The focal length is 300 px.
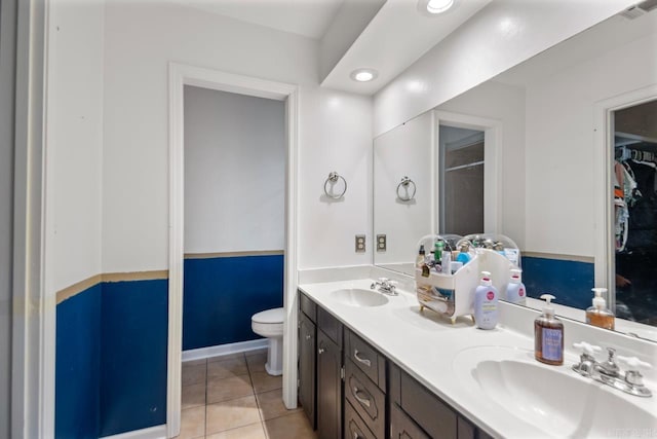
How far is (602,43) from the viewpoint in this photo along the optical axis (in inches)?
36.2

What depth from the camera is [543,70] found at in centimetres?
109

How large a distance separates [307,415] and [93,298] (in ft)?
4.38

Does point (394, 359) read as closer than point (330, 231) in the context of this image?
Yes

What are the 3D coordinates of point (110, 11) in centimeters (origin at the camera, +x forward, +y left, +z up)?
(155, 114, 108)

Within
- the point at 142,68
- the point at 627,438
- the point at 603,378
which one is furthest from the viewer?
the point at 142,68

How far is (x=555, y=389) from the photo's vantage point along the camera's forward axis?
0.81 meters

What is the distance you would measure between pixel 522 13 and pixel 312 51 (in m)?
1.27

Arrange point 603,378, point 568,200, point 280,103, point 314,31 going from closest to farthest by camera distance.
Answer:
point 603,378 < point 568,200 < point 314,31 < point 280,103

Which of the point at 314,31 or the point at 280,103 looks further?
the point at 280,103

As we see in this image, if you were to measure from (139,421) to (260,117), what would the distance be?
2406mm

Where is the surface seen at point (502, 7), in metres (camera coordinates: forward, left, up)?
(1.20, -0.70, 0.86)

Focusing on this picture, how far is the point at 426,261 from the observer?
4.70ft

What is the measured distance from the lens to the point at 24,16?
3.12 feet

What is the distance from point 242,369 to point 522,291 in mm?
2154

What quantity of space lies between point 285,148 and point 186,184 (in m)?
1.12

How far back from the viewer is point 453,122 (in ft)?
4.96

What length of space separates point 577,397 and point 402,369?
0.44m

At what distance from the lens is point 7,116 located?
3.08 ft

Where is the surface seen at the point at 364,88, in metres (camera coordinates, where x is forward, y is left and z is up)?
(2.06, -0.25, 0.91)

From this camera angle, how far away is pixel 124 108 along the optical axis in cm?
158

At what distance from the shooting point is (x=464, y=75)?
1399mm

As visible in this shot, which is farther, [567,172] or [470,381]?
[567,172]
